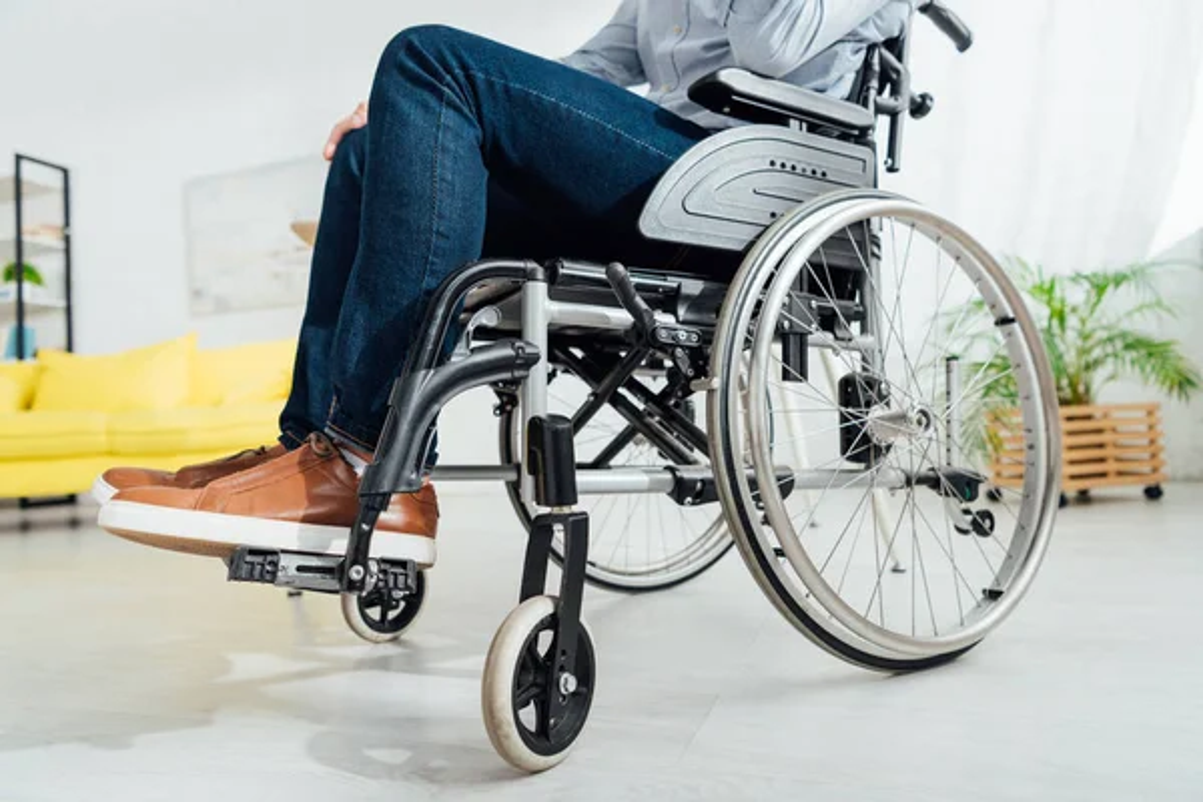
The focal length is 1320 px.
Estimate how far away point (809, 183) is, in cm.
150.6
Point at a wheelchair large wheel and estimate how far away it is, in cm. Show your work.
Location: (881, 432)
Opposite edges: (849, 195), (917, 668)
Apparent span = √((917 - 849)² + (668 - 195)²) = 478 px
Physical span ≈ 60.1 cm
Depth = focal length · physical span / apparent span = 1320 · 60.1 / 478 = 166.0 cm
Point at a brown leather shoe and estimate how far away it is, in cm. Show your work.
Location: (277, 512)
Opposite edges: (101, 512), (438, 512)
Apparent span = 438 - 101 = 337 px
Physical span ≈ 33.1 cm
Depth = focal length · physical span / apparent span = 1320 · 33.1 / 337 = 129.6 cm
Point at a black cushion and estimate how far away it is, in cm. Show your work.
Location: (774, 101)
Opposite edges: (690, 87), (875, 121)
Apparent span = √((875 - 690)² + (121 - 87)²) = 188 px
Physical span ≈ 20.5 cm
Depth = focal length · physical span / apparent span = 1320 · 20.5 / 188 = 143.9 cm
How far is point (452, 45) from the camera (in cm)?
132.2
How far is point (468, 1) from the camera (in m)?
5.274
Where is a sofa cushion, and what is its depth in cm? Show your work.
Location: (193, 430)
Opposite edges: (109, 436), (277, 424)
Apparent span = √((277 - 109)² + (436 - 424)²) = 168 px
Physical span ≈ 47.0 cm
Depth = focal length · physical span / apparent span = 1320 · 47.0 / 168 = 369.3 cm
